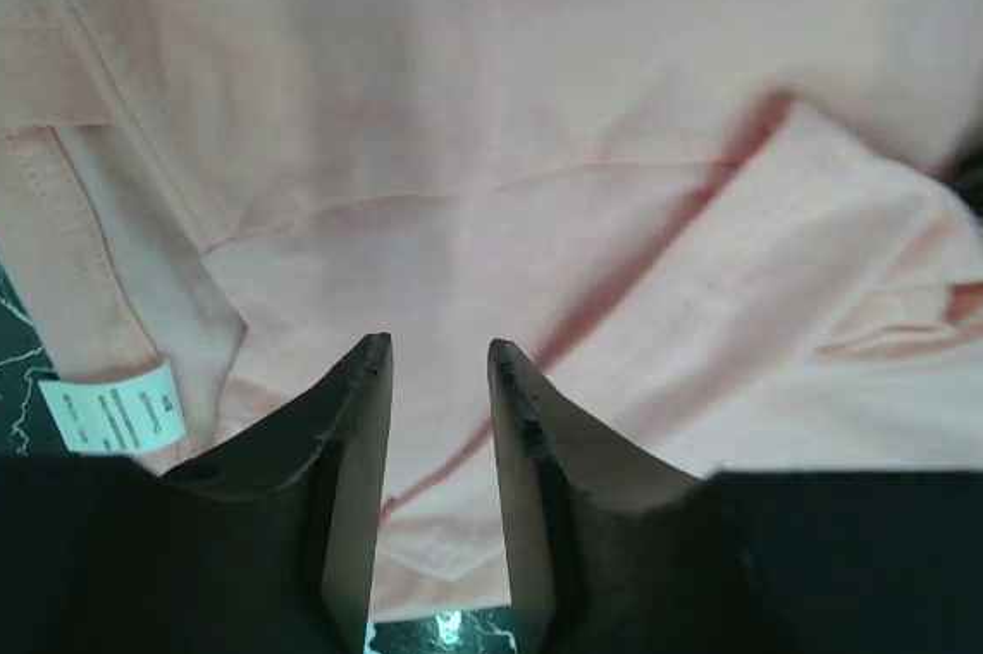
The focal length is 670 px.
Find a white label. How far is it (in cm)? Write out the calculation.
Position in the image: (129, 415)
Endpoints: (56, 422), (180, 403)
Apparent size = sqrt((180 - 56)**2 + (422 - 403)**2) = 125 px
Real size ~ 3.6 cm
Depth = focal length * real size / apparent size = 670 * 3.6 / 125 = 19.3 cm
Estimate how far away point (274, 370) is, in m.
0.187
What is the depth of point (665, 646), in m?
0.041
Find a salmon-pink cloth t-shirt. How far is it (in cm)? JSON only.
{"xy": [642, 145], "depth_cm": 18.1}
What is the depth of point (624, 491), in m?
0.070
